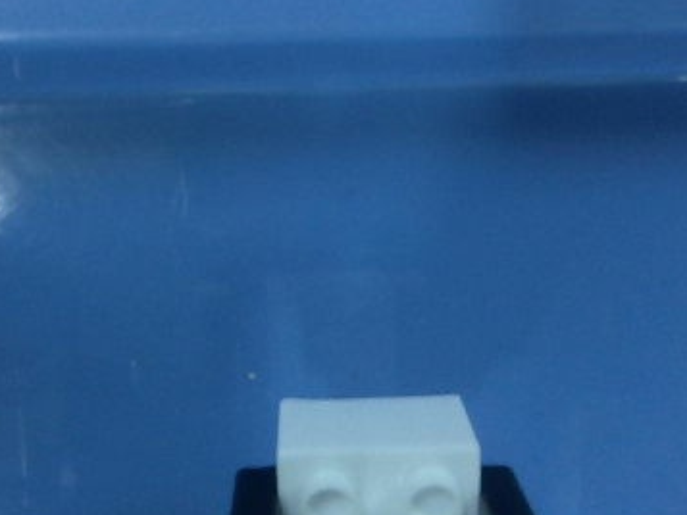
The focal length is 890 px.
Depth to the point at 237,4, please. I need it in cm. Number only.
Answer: 14.2
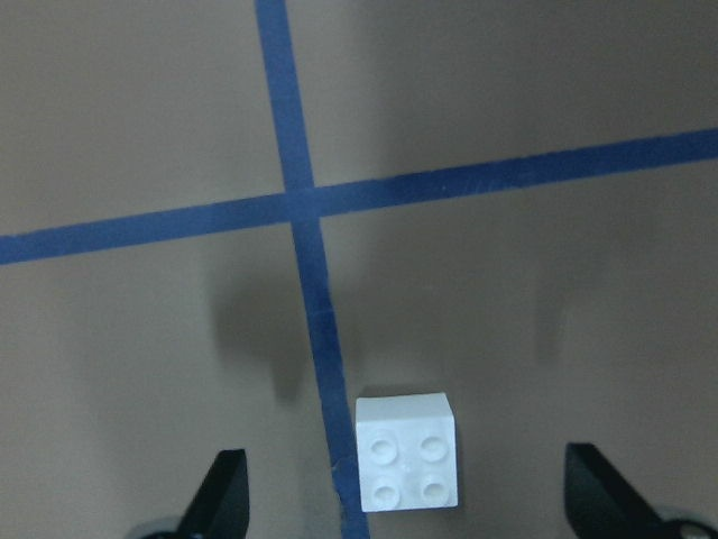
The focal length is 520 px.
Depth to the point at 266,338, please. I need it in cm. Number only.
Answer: 18.7
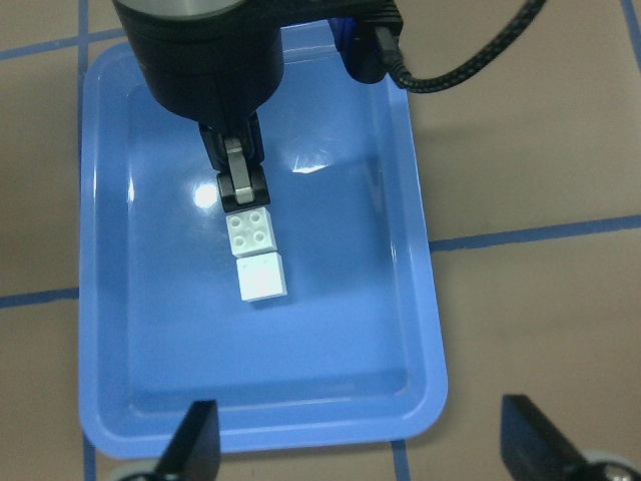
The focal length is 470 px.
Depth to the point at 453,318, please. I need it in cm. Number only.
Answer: 34.9
